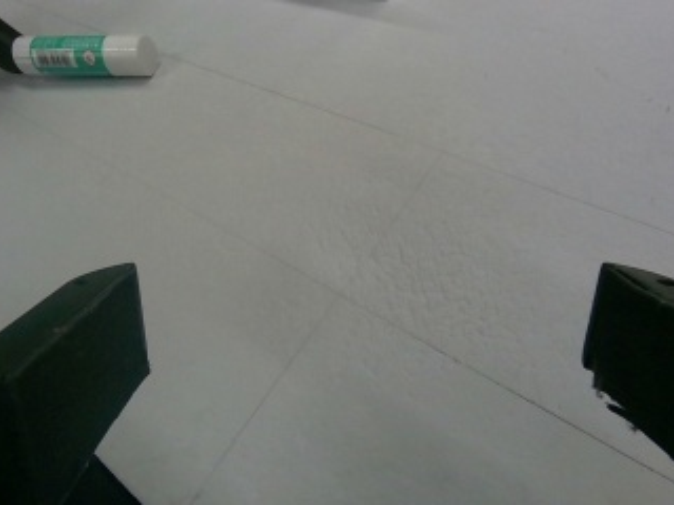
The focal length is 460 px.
(1) Is the glue stick near (74, 55)'s width under 1 centimetre? True or false?
Solution: False
(2) Give me a length estimate for the glue stick near (74, 55).
Solution: Roughly 9.7 centimetres
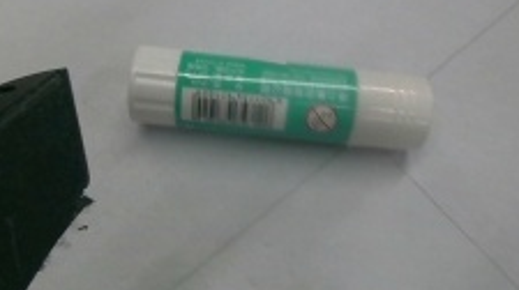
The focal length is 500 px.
(3) Is the white-capped tube near (199, 90)'s width under 1 centimetre? True or false?
Solution: False
(4) Give me a length estimate for the white-capped tube near (199, 90).
Solution: Roughly 9.5 centimetres
